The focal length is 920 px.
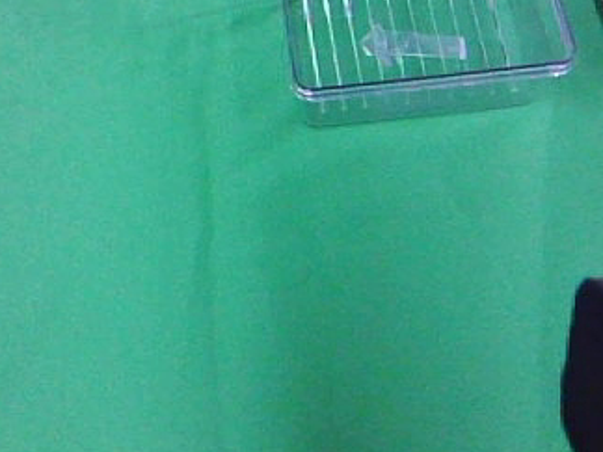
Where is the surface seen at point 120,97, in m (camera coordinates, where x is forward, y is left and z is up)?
(0.475, 0.096, 0.067)

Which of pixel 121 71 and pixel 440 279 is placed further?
pixel 121 71

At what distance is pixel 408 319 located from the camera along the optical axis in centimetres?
44.3

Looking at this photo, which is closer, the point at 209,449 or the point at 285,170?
the point at 209,449

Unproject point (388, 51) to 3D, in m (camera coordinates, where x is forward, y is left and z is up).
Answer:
(0.485, -0.046, 0.093)

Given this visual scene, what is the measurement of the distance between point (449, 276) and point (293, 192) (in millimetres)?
85

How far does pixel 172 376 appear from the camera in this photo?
432mm

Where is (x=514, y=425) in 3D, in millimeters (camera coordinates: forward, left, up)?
(429, -93, -86)

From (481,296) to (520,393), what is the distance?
0.148 feet

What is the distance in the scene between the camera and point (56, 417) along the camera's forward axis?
425mm

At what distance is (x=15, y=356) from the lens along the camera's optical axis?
433 mm

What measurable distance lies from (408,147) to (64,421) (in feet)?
0.692

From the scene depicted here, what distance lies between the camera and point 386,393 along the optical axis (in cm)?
43.2

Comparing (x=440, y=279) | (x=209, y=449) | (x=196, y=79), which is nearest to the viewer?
(x=209, y=449)

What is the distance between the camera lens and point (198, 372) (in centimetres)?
43.3

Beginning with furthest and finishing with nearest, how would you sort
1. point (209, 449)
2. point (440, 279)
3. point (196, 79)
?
point (196, 79)
point (440, 279)
point (209, 449)

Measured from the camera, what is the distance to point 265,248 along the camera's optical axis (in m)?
0.452

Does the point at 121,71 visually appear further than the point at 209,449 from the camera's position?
Yes

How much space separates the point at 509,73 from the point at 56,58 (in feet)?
0.769

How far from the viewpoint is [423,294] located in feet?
1.465

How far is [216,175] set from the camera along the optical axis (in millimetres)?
463

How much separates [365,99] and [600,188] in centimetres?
12.1

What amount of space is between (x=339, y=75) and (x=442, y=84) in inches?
2.48
